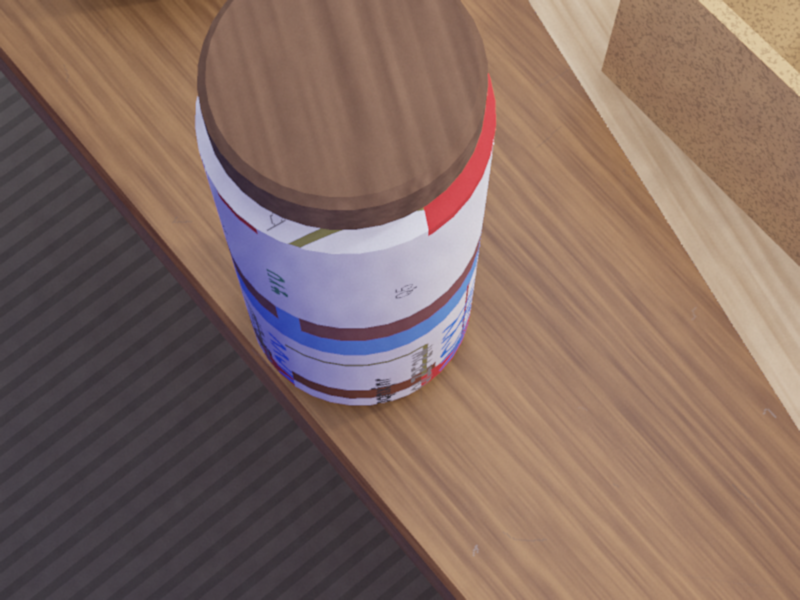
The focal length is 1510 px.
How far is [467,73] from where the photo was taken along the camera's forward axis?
31.1 cm

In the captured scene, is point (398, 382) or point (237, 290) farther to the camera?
point (237, 290)

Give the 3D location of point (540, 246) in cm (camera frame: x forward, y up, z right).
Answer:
(45.9, 1.6, 4.3)

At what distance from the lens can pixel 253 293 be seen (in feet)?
1.24

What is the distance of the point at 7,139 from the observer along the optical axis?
119.4 centimetres

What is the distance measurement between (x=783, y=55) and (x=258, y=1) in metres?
0.22

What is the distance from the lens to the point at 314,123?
1.009 ft

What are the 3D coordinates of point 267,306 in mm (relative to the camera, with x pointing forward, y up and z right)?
(377, -2, -33)

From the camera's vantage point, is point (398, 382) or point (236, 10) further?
point (398, 382)

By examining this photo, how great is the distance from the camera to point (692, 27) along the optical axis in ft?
1.36

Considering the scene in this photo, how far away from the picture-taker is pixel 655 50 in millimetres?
439

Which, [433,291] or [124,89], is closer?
[433,291]

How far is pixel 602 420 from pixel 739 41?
0.12 metres

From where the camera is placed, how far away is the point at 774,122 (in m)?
0.41

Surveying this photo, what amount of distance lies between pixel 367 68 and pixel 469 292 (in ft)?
0.35

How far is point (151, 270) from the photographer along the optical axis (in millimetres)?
1158

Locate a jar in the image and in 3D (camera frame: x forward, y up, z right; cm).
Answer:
[350, 182], at (30.3, 2.4, -1.0)

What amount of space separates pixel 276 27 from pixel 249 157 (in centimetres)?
3.0
